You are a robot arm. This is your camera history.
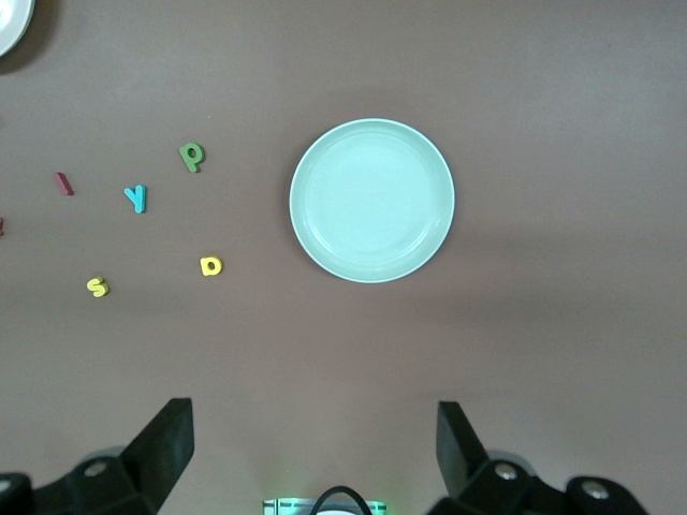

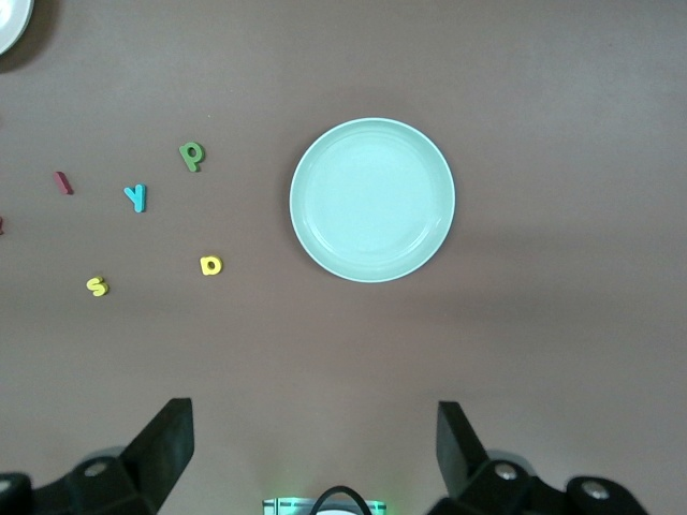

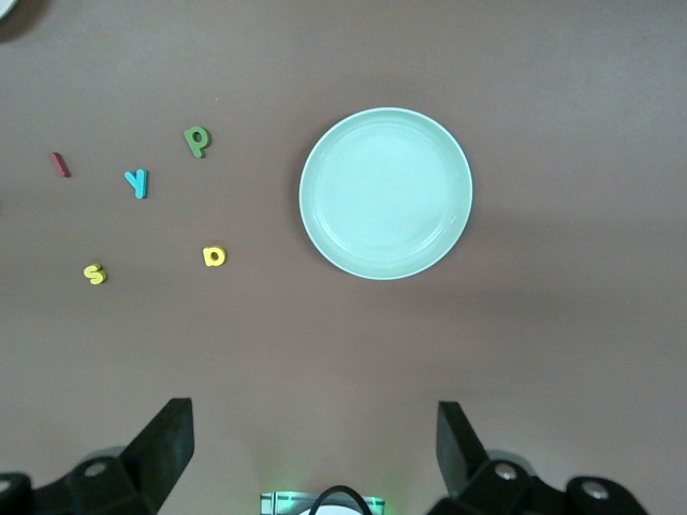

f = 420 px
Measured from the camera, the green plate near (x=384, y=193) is 49.3 centimetres away.
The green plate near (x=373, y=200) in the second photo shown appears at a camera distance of 51.7 centimetres.
